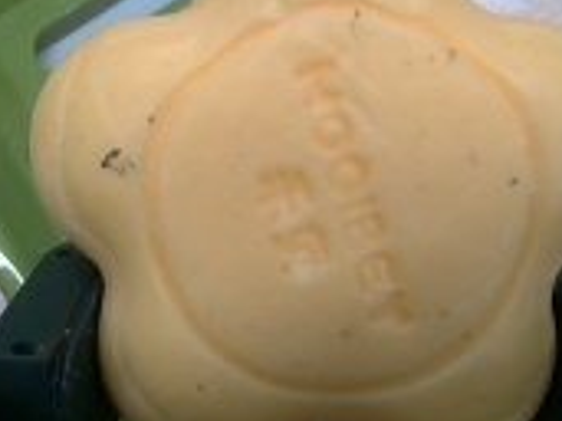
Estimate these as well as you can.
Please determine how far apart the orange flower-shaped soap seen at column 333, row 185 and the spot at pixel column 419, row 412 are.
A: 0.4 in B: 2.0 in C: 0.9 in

C

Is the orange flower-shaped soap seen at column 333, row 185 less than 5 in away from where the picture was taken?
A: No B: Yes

B

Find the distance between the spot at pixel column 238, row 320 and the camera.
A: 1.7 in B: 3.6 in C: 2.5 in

C

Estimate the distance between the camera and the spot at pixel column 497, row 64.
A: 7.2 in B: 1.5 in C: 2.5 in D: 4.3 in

C

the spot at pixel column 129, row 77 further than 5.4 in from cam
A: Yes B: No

B

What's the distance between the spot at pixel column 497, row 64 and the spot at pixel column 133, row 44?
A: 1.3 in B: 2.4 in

A

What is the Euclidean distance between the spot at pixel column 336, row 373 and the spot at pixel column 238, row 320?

0.4 in.

